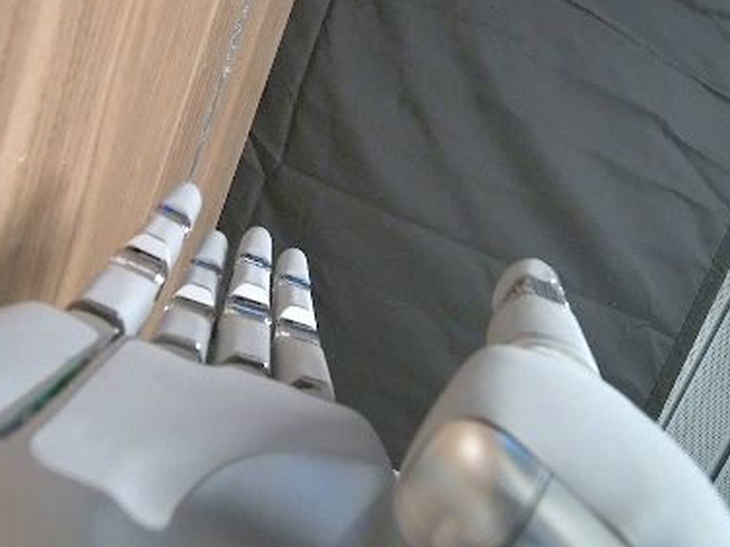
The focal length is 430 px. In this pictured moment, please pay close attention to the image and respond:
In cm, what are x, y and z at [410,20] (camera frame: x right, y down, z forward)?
(6.4, -35.1, 65.5)

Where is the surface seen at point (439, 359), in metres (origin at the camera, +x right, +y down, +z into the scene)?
(0.118, 0.132, 0.751)

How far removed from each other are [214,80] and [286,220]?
0.321 meters

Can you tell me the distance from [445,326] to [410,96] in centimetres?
34.5

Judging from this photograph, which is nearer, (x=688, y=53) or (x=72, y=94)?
(x=72, y=94)

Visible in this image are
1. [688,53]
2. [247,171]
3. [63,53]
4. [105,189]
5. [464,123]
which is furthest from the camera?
[688,53]

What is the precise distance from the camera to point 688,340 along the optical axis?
2.710 feet

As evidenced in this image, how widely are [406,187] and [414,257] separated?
0.104 metres

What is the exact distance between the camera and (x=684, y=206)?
0.792 m

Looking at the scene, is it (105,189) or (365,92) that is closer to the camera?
(105,189)

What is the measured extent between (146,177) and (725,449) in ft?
5.646

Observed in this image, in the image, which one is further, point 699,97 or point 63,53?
point 699,97

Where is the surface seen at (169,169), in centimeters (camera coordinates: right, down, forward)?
(-15.4, -7.6, 31.7)

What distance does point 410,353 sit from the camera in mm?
740

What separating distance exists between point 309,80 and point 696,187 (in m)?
0.644

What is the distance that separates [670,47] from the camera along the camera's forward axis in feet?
2.453

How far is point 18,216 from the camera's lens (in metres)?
0.154

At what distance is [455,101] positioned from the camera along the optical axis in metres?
0.688

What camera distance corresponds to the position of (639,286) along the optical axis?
0.797m

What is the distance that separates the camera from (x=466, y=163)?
2.318ft

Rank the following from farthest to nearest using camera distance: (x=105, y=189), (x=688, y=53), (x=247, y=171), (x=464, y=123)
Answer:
(x=688, y=53)
(x=464, y=123)
(x=247, y=171)
(x=105, y=189)

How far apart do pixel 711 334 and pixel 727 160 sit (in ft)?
3.128

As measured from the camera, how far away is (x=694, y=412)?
4.930ft
